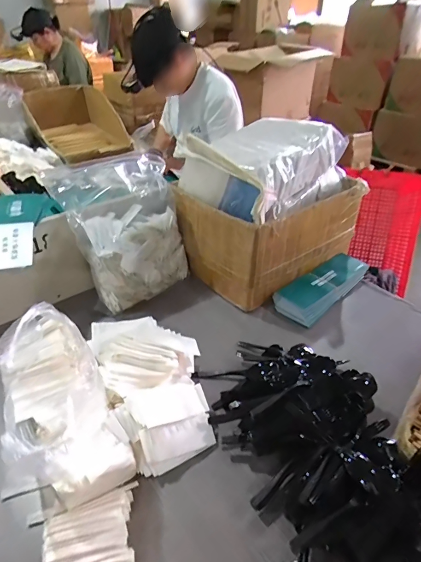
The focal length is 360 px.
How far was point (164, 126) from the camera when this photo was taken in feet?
5.346

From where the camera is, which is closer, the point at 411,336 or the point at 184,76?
the point at 411,336

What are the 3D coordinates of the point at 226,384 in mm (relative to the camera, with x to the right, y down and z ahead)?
(29, 185, 648)

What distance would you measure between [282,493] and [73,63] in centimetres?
279.1

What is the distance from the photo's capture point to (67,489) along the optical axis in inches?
16.70

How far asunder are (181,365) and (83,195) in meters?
0.427

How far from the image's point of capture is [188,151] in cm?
75.1

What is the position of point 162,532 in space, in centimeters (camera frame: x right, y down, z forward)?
(-6.0, 31.7, 45.5)

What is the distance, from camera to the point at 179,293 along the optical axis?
0.891 m

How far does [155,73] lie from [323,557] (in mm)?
1466

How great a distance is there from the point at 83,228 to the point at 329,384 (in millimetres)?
556

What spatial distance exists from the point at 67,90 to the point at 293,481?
2.046 m

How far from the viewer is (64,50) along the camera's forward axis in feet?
7.833

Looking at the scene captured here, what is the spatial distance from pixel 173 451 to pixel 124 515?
98 millimetres

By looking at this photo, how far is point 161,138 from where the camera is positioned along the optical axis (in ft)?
5.501

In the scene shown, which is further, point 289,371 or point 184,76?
point 184,76

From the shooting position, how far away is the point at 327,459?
48.1cm

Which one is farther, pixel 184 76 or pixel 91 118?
pixel 91 118

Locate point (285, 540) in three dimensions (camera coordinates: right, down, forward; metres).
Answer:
(0.093, 0.321, 0.447)

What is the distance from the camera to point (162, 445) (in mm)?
512

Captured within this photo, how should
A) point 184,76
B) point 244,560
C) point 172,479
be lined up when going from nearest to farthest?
point 244,560, point 172,479, point 184,76

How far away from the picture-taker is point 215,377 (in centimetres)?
65.3

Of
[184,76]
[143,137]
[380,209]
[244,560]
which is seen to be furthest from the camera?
[143,137]
